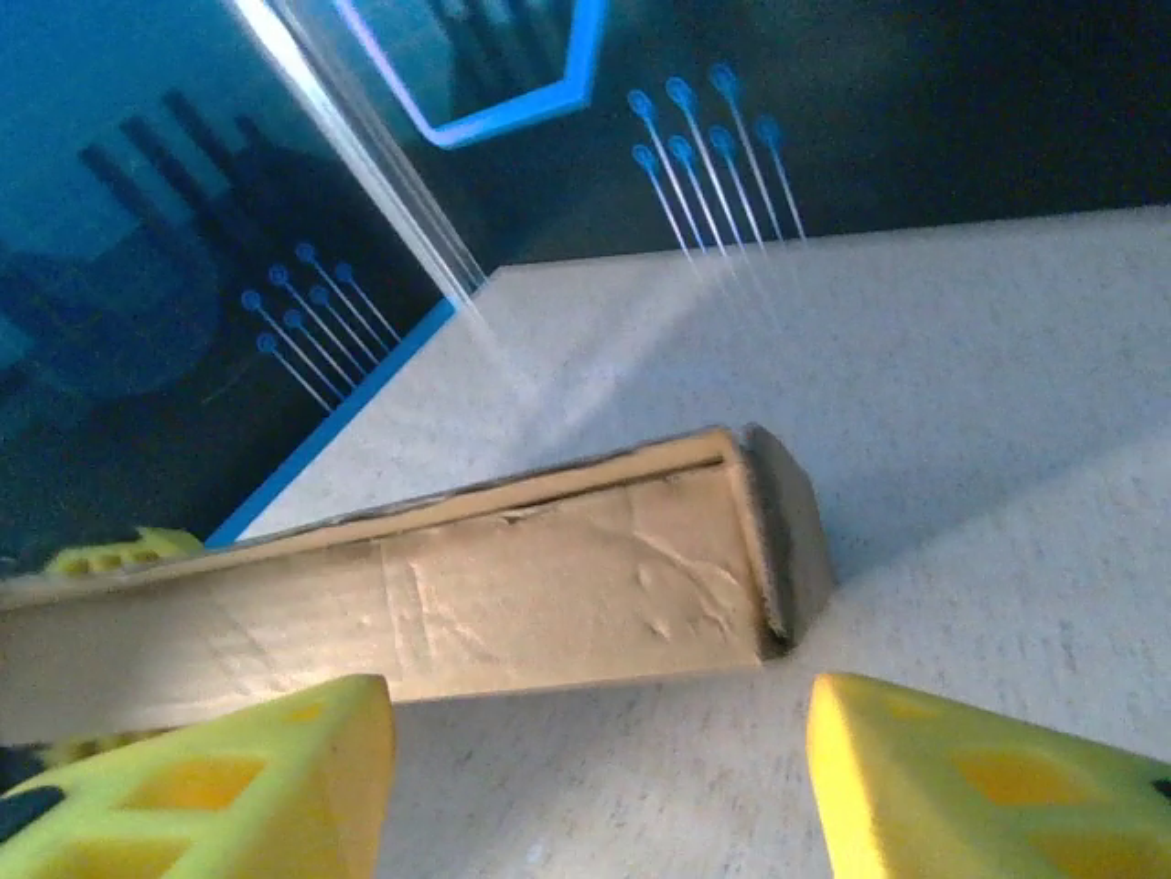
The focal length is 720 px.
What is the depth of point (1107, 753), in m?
0.068
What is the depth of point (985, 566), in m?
0.280
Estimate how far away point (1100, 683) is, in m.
0.233
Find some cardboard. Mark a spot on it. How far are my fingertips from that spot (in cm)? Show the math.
Where the fingertips would meet: pixel (598, 713), depth ≈ 9.3 cm
Cardboard: pixel (672, 557), depth ≈ 16.5 cm
Forward = object depth - fingertip depth = 16.5 - 9.3 = 7.2 cm
Right of the fingertips ≈ 1.8 cm
Down from the fingertips ≈ -0.9 cm
Total distance = √(forward² + right² + down²) = √(7.2² + 1.8² + (-0.9)²) = 7.5 cm
